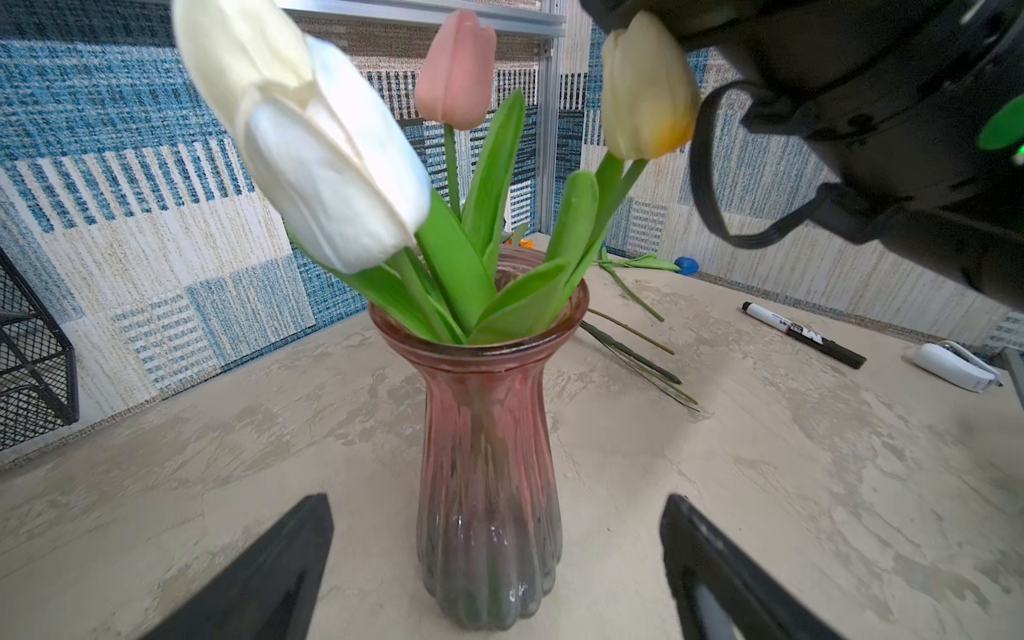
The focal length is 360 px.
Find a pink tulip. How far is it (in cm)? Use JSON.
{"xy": [457, 70], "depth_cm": 15.4}
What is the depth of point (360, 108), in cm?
7.5
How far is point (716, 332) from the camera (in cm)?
50.4
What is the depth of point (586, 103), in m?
0.726
